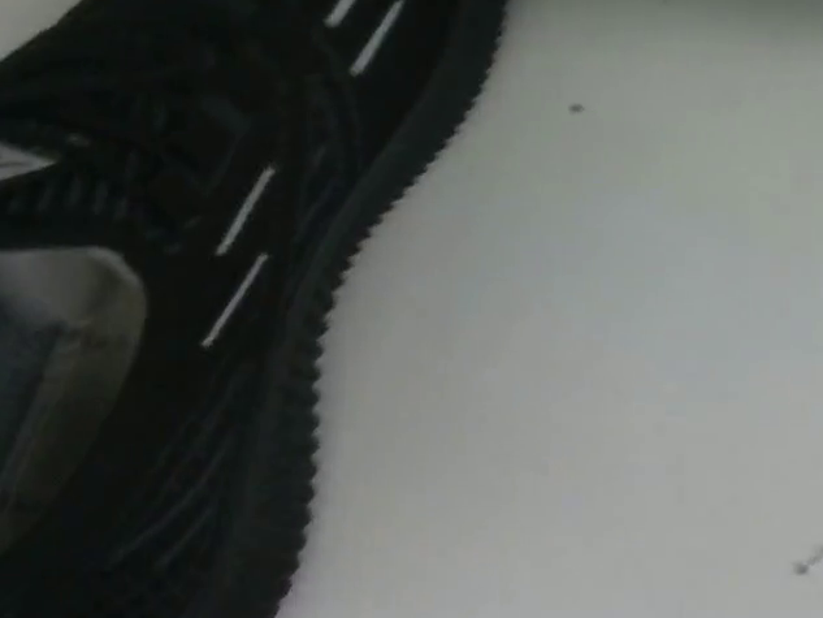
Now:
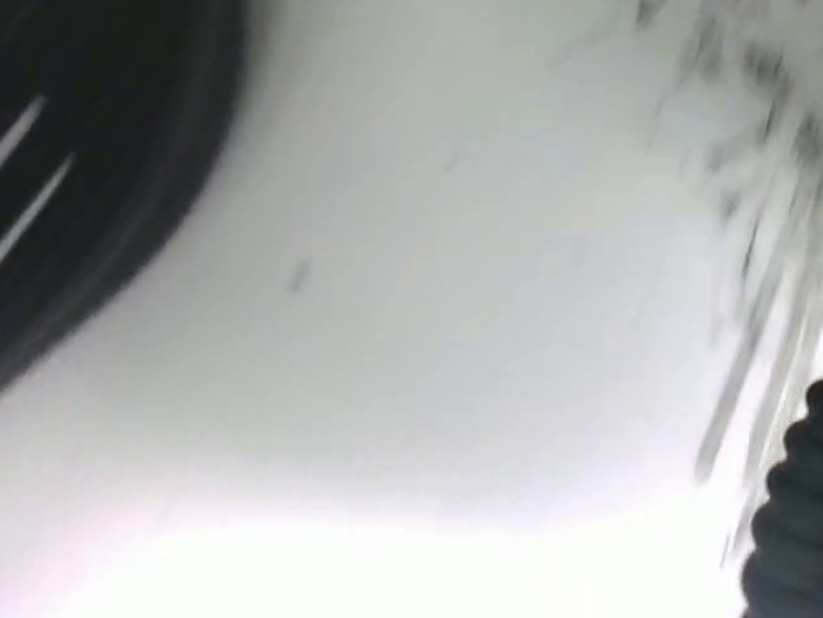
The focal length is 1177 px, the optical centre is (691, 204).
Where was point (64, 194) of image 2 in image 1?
[402, 20]
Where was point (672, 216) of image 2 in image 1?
out of view
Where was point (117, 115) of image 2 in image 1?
out of view
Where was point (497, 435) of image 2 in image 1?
[741, 180]
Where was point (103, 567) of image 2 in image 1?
[464, 350]
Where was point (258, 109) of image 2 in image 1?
[521, 2]
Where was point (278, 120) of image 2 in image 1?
[537, 4]
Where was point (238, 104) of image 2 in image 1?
[508, 2]
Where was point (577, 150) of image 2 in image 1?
out of view
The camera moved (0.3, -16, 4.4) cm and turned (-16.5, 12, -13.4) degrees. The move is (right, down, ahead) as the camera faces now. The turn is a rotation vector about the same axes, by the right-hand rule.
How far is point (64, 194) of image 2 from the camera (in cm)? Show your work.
Same point in image 1: (402, 20)
Lens distortion: small
Corrected for the turn = (402, 20) rotated by (16.5, -12, 13.4) degrees = (181, -494)
Disparity in y = -494 - 194 = -688 px
Pixels from centre = -494 - 204 = -698 px
Depth = (focal length × move down - pixels from centre × move ahead) / disparity = (1177 × (-16) - (-698) × 4.4) / (-688) = (-18832 - (-3071.2)) / (-688) = -15760.8 / (-688) = 22.9 cm
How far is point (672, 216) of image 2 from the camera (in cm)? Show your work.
Same point in image 1: out of view, so can't triangulate
Depth by eye ≈ 27.8 cm
